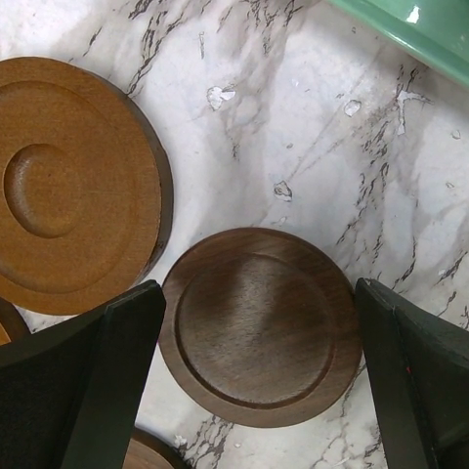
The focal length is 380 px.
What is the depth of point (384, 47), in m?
0.140
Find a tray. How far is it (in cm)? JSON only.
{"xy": [450, 34], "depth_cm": 13.2}
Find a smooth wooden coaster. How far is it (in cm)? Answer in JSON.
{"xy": [68, 192], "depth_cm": 16.6}
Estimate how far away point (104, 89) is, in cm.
14.9
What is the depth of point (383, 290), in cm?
12.7
